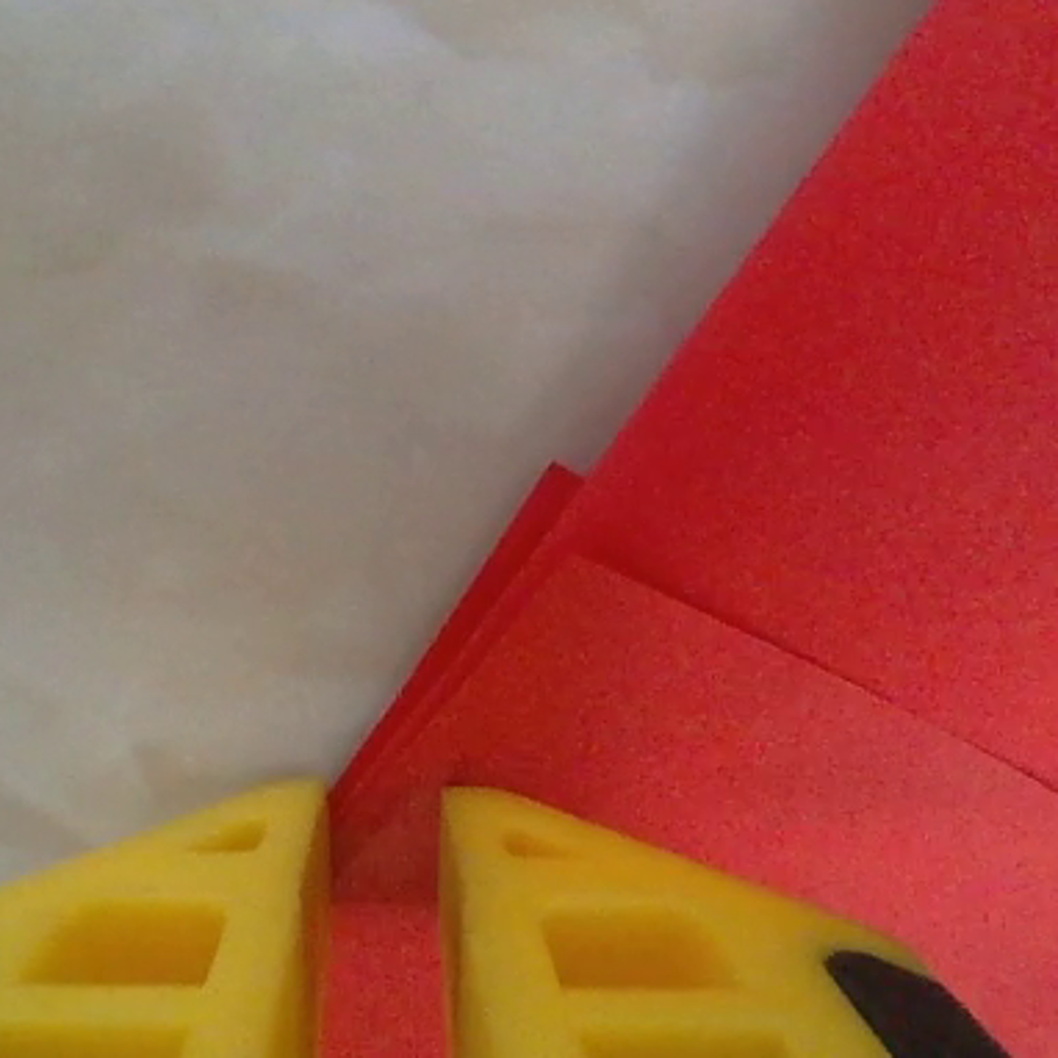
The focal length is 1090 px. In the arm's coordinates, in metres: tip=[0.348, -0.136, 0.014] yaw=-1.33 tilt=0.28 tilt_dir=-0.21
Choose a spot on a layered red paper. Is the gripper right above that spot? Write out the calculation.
Layered red paper: at (951, 463)
Where the gripper would land: (387, 839)
Error right in the image ≈ 0.042 m
Error up in the image ≈ 0.035 m
Image right, in the arm's axes = (cos(yaw), sin(yaw)) = (cos(-1.33), sin(-1.33)) = (0.238, -0.971)
Image up, in the arm's axes = (-sin(yaw), cos(yaw)) = (0.971, 0.238)
Move = error right * image right + error up * image up = 0.042 * (0.238, -0.971) + 0.035 * (0.971, 0.238) = (0.044, -0.032) m
Goal = tip + move = (0.348, -0.136) + (0.044, -0.032) = (0.392, -0.168) m
Length of the move = sqrt(0.044^2 + (-0.032)^2) = 0.054 m
Lined up (within 0.02 m)? 0.054 >= 0.02, so no
